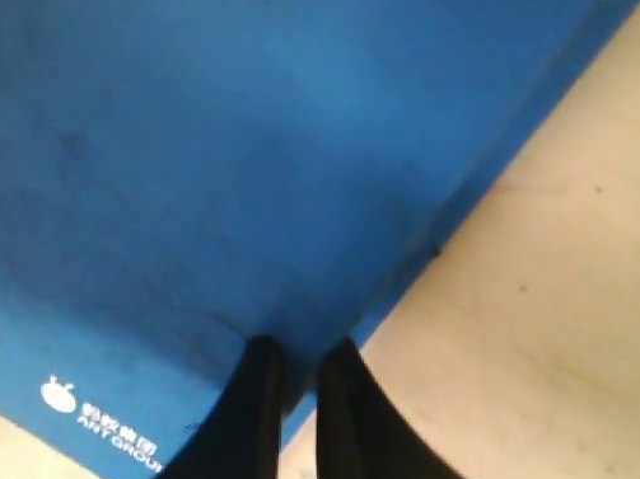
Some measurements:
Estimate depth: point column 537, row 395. 3.9 inches.
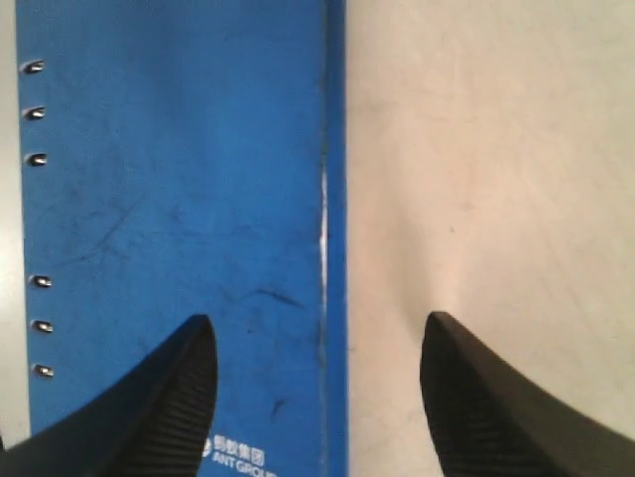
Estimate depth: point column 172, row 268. 7.2 inches.
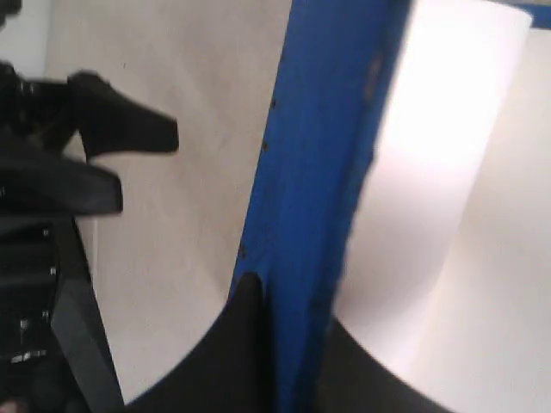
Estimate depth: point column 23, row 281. 20.9 inches.
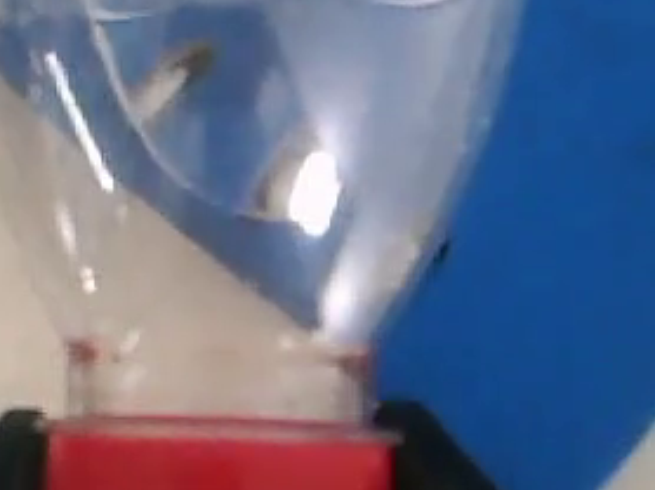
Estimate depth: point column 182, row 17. 5.3 inches.
